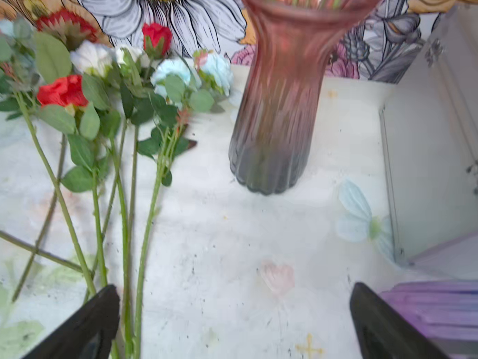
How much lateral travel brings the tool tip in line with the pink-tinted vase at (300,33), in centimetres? right 4.1 centimetres
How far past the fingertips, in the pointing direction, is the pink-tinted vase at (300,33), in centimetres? around 10.1 centimetres
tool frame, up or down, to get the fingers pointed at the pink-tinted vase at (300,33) up
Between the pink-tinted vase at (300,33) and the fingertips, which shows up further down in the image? the fingertips
